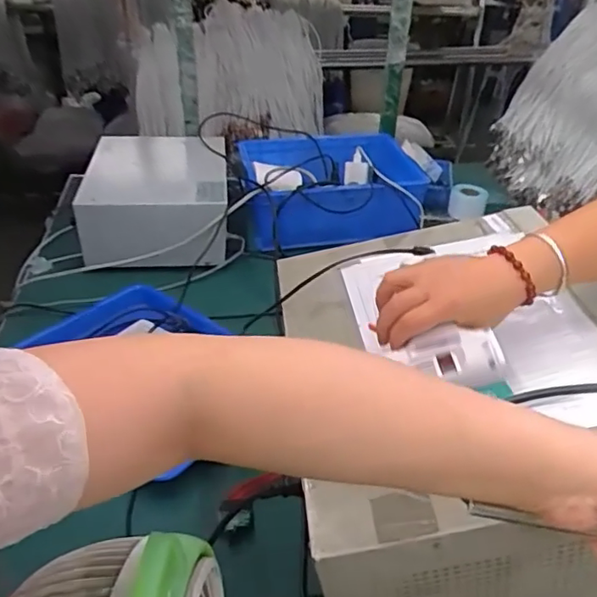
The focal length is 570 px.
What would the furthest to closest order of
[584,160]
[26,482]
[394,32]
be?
[584,160] → [394,32] → [26,482]

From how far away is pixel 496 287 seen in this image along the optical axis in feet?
1.651

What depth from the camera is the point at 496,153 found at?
1.438m

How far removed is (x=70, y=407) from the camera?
246 mm

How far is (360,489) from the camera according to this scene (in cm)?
44.4

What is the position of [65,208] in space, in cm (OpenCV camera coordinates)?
(-48.5, -18.8, 118.2)

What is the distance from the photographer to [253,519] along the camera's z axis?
61.2 centimetres

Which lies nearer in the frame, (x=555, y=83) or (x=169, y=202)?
(x=169, y=202)

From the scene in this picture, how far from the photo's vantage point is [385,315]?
498 mm

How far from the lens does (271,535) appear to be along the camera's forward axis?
61.3cm

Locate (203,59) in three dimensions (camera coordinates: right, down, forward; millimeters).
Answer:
(-252, -636, 1512)

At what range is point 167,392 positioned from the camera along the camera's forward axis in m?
0.277

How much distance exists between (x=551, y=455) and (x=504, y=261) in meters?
0.261

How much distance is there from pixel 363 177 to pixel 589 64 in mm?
608

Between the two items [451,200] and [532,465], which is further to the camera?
[451,200]

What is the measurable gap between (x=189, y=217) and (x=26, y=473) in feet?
2.462

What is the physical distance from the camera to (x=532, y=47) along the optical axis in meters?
1.790

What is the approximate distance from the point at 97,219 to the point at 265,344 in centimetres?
73.9

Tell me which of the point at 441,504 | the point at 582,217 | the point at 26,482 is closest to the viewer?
the point at 26,482

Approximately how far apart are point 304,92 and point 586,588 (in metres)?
1.482

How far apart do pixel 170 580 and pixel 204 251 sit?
0.732 metres

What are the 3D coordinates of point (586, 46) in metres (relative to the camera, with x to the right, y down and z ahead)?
(0.672, -0.589, 1.324)

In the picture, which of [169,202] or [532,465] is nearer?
[532,465]
